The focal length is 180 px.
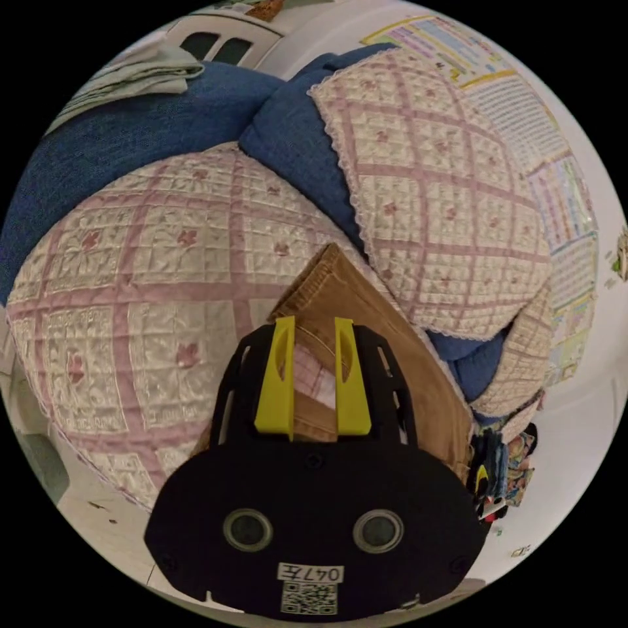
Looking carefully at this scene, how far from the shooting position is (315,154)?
1.469 ft

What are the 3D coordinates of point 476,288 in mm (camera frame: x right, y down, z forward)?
(673, -133, 598)

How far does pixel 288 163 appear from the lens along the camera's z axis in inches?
19.51

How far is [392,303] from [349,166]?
53.0 cm

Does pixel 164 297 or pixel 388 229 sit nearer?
pixel 164 297

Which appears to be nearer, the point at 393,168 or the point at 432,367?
the point at 393,168

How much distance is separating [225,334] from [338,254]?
427 millimetres

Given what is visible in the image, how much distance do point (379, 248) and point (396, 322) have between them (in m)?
0.278

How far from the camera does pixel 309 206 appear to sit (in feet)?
1.977

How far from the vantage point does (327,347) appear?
0.431m

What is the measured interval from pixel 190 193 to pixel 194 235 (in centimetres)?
15.0

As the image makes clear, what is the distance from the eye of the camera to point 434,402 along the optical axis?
0.679 meters

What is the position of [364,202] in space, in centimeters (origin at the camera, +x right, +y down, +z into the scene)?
(15.3, -37.1, 50.7)

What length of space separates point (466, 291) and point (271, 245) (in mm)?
759

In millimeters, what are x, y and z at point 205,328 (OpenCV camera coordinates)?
(-204, 16, 306)

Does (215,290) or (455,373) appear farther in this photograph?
(455,373)

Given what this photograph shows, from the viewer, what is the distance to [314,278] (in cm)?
48.7

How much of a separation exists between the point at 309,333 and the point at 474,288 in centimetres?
72.1

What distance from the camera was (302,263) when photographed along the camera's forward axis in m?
0.500

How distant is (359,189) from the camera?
19.02 inches

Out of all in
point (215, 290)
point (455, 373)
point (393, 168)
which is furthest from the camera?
point (455, 373)

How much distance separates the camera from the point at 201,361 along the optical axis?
285 mm

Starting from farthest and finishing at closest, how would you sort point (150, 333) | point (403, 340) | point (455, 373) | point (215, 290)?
point (455, 373) → point (403, 340) → point (215, 290) → point (150, 333)
